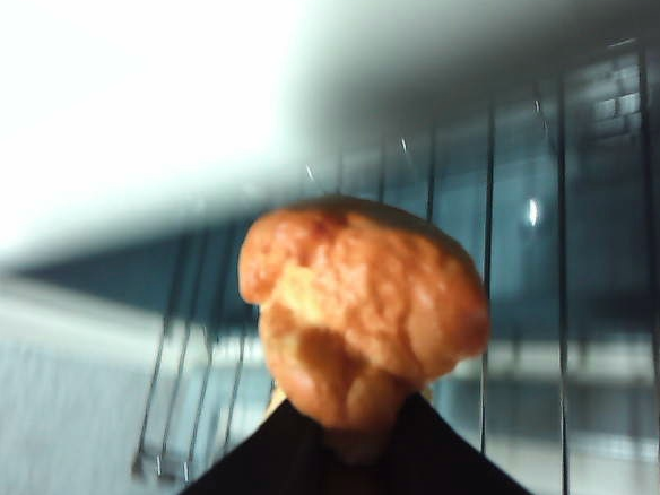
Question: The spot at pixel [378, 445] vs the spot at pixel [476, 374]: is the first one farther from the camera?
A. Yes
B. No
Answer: B. No

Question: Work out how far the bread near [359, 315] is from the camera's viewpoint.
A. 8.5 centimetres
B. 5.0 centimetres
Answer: A. 8.5 centimetres

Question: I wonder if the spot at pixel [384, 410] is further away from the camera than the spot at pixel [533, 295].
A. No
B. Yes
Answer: A. No

